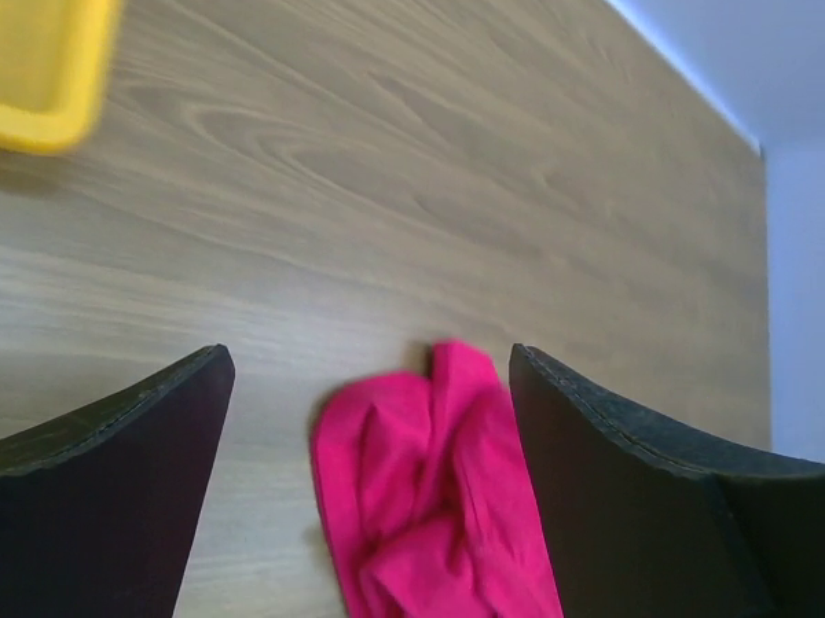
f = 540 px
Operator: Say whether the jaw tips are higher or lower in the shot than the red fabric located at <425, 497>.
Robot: Higher.
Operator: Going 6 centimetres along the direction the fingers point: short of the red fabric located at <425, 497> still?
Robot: No.
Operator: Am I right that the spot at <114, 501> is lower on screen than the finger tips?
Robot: Yes.
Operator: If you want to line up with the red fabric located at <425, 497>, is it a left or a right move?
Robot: right
